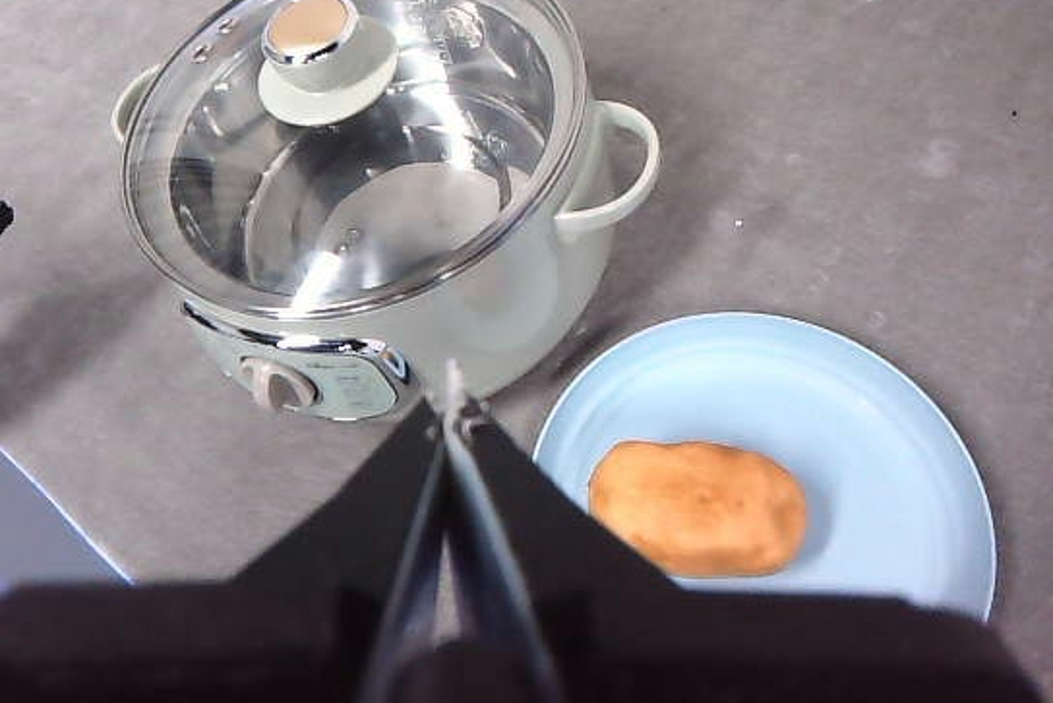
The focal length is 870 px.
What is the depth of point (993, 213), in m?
0.472
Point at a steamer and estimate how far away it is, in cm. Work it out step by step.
Position in the image: (492, 310)
Edges: (196, 329), (574, 31)
Size in the image = sqrt((574 - 196)**2 + (329 - 31)**2) = 481 px
Real size ~ 23.8 cm
Distance from the camera = focal length * real size / size in the image = 870 * 23.8 / 481 = 43.0 cm
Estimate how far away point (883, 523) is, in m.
0.400
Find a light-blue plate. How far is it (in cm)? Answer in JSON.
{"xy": [899, 427], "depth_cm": 41.5}
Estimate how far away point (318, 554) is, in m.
0.083
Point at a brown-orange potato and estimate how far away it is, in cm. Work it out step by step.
Position in the image: (699, 508)
Edges: (695, 576), (699, 442)
Size in the image = sqrt((699 - 695)**2 + (576 - 442)**2) = 134 px
Real size ~ 5.6 cm
Distance from the camera = focal length * real size / size in the image = 870 * 5.6 / 134 = 36.4 cm
